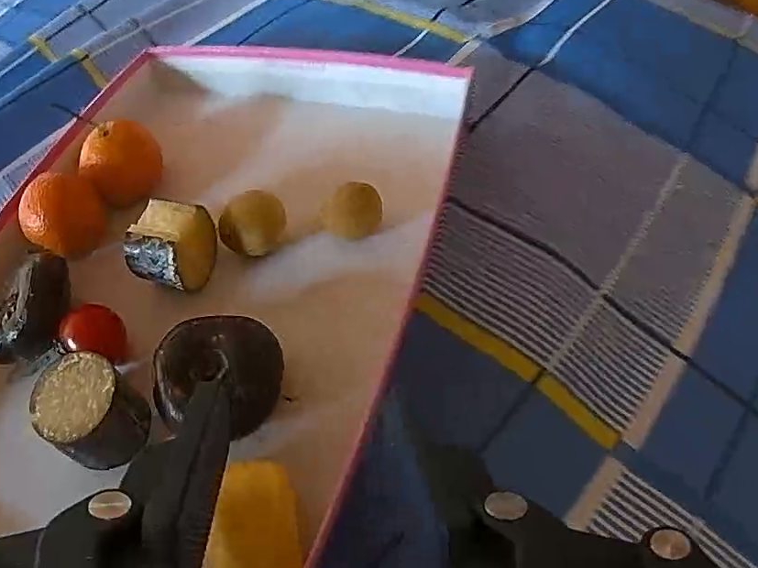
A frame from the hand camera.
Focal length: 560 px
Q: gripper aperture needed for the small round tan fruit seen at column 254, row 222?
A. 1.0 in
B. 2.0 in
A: A. 1.0 in
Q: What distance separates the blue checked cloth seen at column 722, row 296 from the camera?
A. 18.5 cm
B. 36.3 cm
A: A. 18.5 cm
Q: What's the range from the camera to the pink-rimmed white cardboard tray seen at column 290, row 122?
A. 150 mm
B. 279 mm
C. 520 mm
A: B. 279 mm
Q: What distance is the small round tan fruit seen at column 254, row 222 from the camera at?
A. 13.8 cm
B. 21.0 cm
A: B. 21.0 cm
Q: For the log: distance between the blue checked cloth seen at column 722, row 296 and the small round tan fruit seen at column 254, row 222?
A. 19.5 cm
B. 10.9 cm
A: A. 19.5 cm
